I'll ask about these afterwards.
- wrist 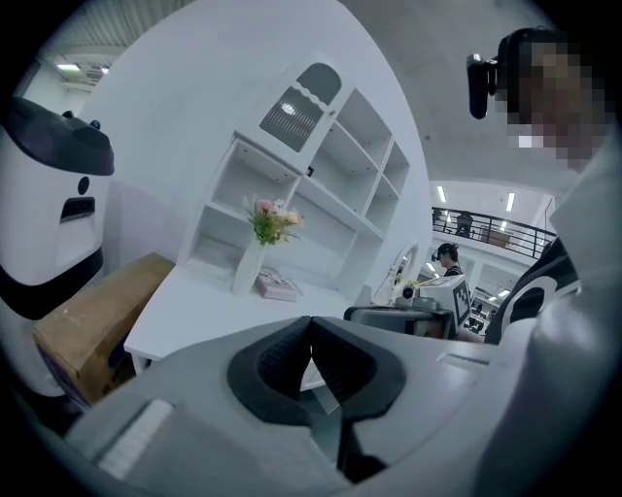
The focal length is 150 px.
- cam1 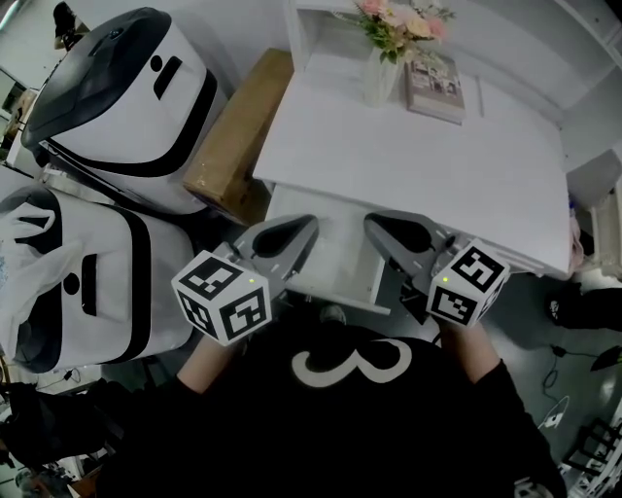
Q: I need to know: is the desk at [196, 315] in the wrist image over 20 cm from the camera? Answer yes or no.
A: yes
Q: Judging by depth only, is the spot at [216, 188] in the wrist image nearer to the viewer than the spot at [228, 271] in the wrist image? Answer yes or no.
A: yes
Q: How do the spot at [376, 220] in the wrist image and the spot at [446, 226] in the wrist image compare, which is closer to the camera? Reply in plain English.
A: Between the spot at [446, 226] in the wrist image and the spot at [376, 220] in the wrist image, the nearer to the camera turns out to be the spot at [376, 220] in the wrist image.
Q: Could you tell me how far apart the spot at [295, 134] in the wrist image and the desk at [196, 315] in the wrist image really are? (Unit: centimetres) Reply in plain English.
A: The actual distance between the spot at [295, 134] in the wrist image and the desk at [196, 315] in the wrist image is close to 70.4 cm.
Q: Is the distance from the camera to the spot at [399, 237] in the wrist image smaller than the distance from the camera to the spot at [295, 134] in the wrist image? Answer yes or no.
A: no
